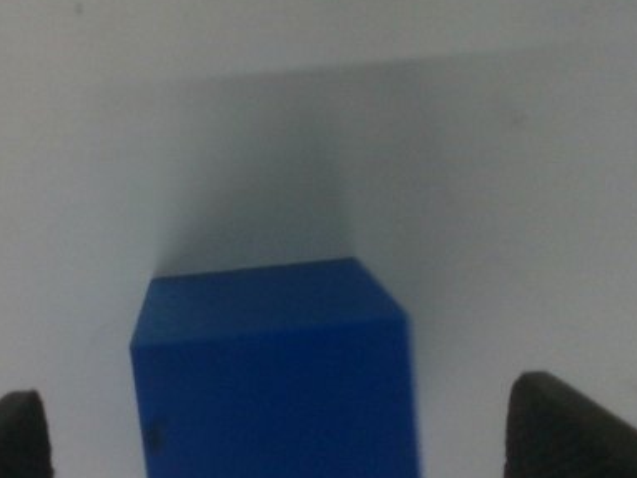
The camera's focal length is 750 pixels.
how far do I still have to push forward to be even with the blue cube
0.4 in
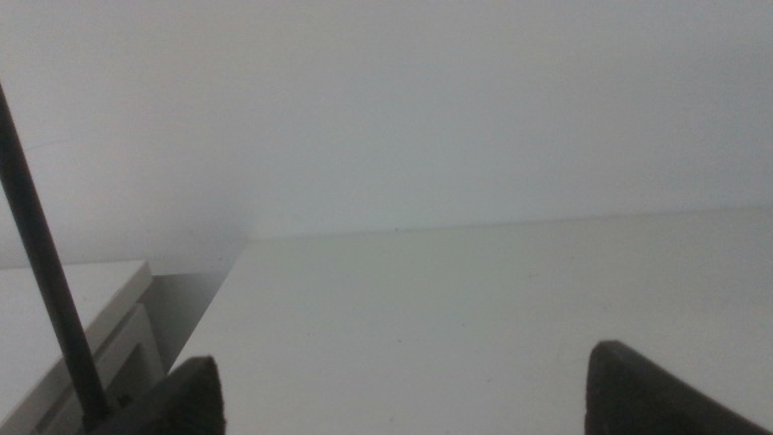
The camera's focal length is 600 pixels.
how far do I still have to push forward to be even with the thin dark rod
10.8 in
